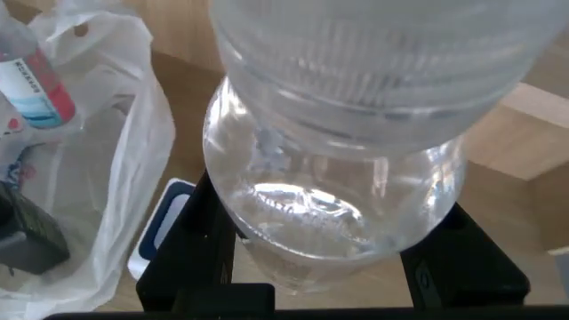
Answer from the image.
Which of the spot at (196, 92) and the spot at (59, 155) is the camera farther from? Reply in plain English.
Between the spot at (196, 92) and the spot at (59, 155), the one lying at greater depth is the spot at (196, 92).

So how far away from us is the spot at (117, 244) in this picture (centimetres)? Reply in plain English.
The range from the camera to the spot at (117, 244) is 29.0 centimetres.

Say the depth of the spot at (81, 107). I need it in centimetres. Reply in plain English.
The camera is separated from the spot at (81, 107) by 39.8 centimetres.

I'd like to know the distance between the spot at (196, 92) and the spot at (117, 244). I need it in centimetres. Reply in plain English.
The direct distance between the spot at (196, 92) and the spot at (117, 244) works out to 27.0 centimetres.

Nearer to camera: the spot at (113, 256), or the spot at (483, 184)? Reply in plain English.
Of the spot at (483, 184) and the spot at (113, 256), the one nearer the lens is the spot at (113, 256).

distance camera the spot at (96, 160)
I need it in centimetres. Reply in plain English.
The photo places the spot at (96, 160) at a depth of 38.6 centimetres.

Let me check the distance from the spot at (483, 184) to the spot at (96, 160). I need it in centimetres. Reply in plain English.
The spot at (96, 160) lies at a distance from the spot at (483, 184) of about 62.7 centimetres.

